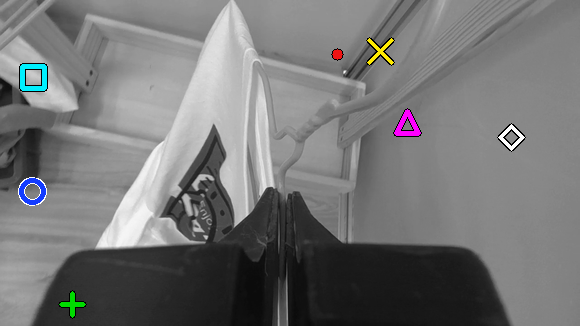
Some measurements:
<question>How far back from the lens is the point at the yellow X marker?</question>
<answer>Looks like 0.607 meters.</answer>
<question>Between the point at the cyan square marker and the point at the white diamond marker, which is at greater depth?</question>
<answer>The point at the cyan square marker lies farther out.</answer>
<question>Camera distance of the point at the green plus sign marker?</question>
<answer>Depth: 0.030 meters.</answer>
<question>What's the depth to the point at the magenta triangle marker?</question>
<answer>Depth: 0.488 meters.</answer>
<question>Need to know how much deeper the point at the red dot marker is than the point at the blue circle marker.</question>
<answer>Just about 0.148 meters.</answer>
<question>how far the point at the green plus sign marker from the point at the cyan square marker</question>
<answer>About 0.587 meters.</answer>
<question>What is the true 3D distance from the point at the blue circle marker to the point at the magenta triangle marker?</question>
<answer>It's about 0.665 meters.</answer>
